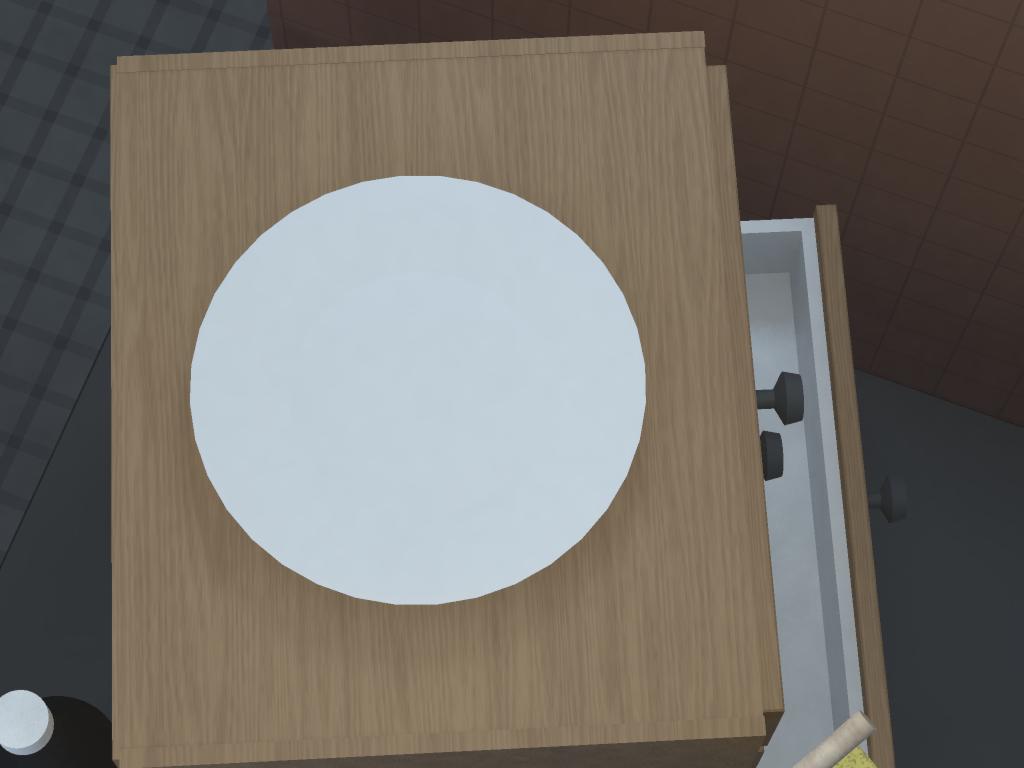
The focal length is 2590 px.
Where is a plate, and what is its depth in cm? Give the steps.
Pixel: (417, 390)
Edges: (190, 390), (645, 390)
Size in pixels = 645 - 190 = 455 px
Physical size ≈ 22.1 cm
Distance = focal length × physical size / size in pixels = 2590 × 22.1 / 455 = 125.8 cm
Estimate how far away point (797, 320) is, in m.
1.58
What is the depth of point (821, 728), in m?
1.51
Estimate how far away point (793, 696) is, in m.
1.52
